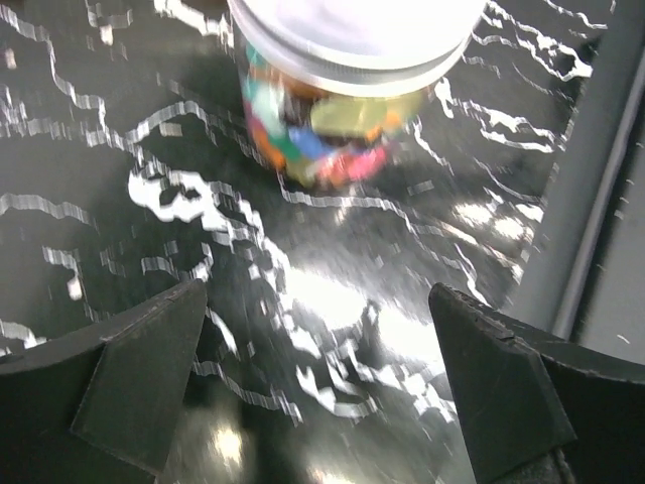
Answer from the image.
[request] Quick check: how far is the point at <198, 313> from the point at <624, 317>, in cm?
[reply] 22.0 cm
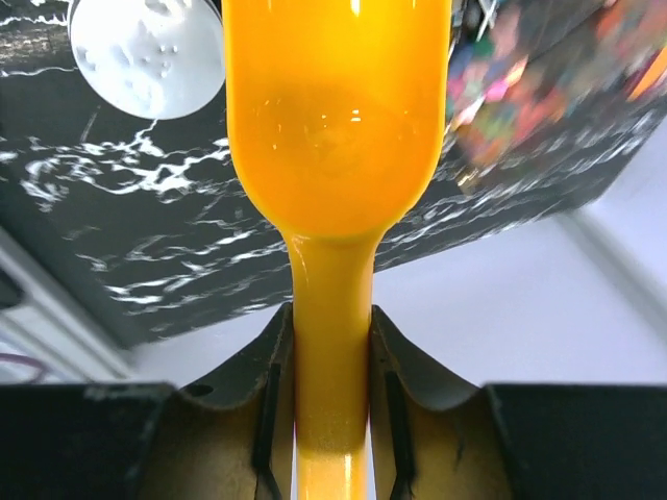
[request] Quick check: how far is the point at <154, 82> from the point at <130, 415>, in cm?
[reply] 26.1 cm
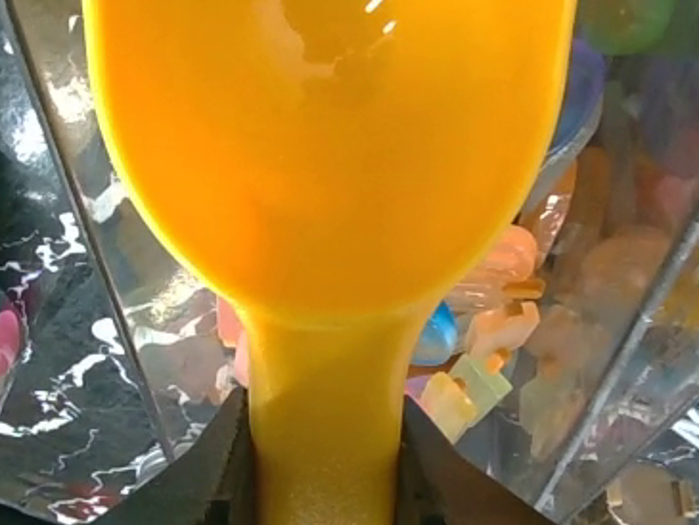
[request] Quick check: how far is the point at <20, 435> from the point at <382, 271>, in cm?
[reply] 24.5 cm
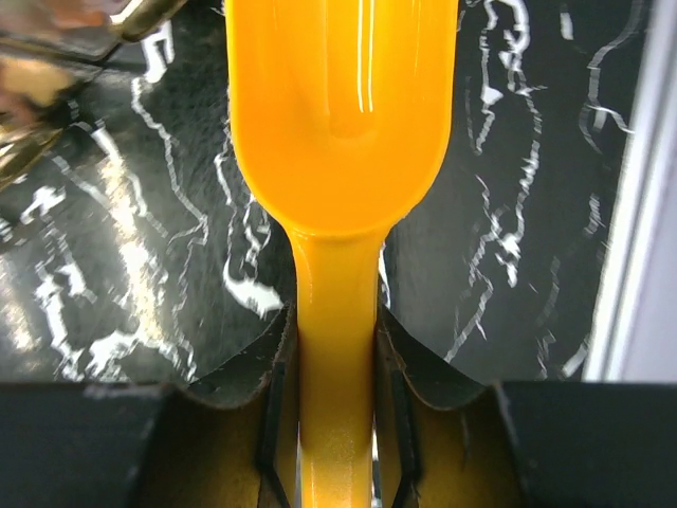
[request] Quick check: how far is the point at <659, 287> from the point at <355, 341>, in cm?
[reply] 19.5 cm
